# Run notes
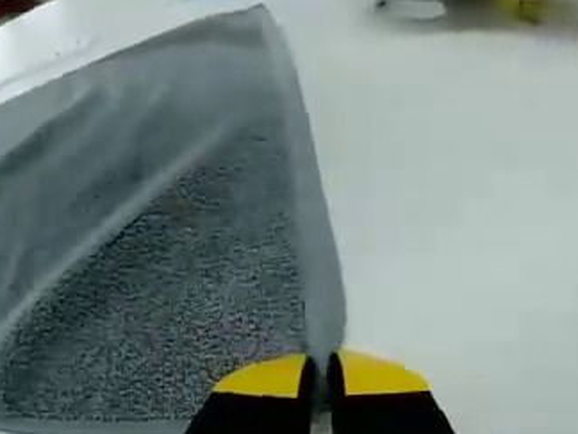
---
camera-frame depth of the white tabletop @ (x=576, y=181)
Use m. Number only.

0.157

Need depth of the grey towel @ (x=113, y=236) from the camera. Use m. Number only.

0.175

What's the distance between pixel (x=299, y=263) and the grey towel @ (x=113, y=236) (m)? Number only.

0.095

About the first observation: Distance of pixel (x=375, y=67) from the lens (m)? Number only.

0.248

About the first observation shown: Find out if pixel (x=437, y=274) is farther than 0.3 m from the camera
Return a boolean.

False

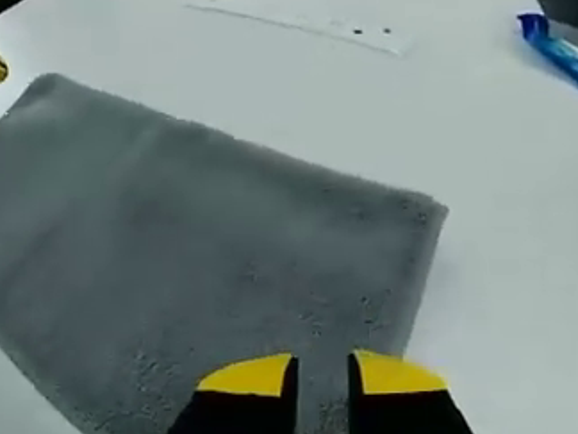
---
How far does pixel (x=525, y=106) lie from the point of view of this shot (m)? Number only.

0.284

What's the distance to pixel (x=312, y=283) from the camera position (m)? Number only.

0.173

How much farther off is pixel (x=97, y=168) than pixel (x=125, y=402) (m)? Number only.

0.082

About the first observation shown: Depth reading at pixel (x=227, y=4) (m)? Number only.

0.390

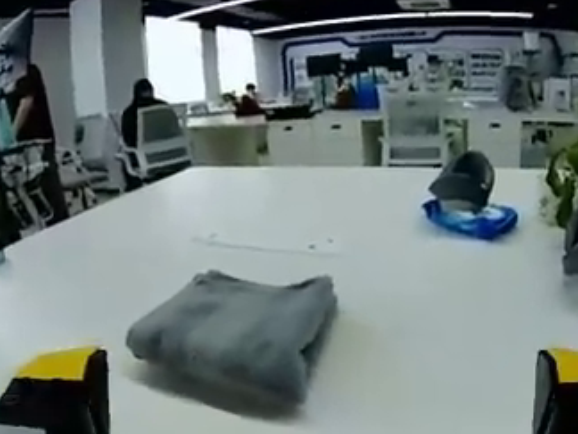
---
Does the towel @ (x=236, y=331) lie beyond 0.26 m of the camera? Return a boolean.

True

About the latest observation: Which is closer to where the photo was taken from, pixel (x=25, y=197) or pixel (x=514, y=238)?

pixel (x=514, y=238)

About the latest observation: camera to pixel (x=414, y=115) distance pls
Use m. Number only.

2.650

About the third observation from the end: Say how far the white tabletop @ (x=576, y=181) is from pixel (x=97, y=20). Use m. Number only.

0.609

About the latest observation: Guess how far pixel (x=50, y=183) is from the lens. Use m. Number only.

2.310

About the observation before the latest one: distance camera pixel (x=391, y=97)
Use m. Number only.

0.284

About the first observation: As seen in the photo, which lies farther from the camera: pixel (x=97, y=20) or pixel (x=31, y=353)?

pixel (x=97, y=20)

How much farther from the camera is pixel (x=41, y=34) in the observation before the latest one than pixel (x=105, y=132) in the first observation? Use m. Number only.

0.159

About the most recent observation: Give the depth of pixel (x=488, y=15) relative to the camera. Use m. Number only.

4.901

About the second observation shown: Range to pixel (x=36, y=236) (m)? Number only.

0.195

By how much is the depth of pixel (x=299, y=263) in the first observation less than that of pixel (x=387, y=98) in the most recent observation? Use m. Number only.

2.766

